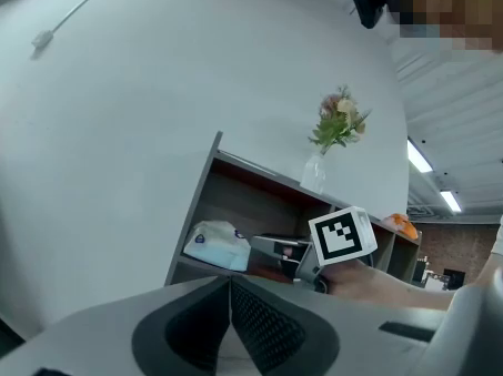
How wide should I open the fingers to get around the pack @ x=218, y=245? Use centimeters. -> 8.9 centimeters.
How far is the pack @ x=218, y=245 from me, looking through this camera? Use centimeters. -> 31.8 centimeters.
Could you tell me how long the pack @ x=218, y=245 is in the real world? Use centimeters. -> 12.6 centimeters.
